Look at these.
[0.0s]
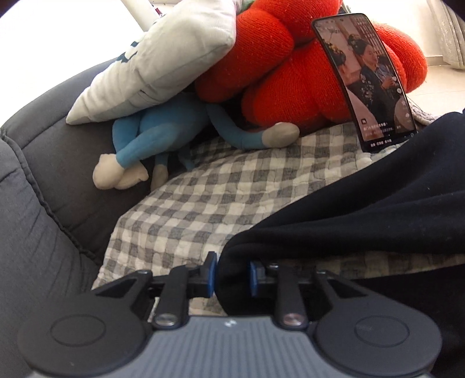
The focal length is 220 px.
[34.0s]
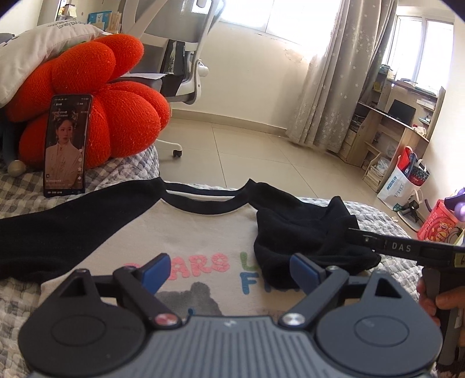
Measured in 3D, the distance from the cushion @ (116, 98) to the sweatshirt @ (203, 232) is 29.3 cm.
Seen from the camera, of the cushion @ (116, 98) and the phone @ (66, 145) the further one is the cushion.
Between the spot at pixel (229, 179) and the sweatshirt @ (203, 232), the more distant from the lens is the spot at pixel (229, 179).
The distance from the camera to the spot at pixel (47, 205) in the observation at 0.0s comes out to 29.0 cm.
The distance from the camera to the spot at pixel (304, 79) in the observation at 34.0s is 191.1 cm.
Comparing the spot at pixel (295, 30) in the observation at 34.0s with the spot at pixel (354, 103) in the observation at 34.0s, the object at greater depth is the spot at pixel (354, 103) in the observation at 34.0s.
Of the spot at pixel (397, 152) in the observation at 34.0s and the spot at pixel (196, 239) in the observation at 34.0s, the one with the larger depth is the spot at pixel (397, 152) in the observation at 34.0s.
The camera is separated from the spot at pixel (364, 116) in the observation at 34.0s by 195.6 cm.
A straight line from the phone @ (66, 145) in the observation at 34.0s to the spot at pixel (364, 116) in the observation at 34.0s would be 262.4 cm long.
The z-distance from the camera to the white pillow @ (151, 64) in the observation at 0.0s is 22.4 cm.
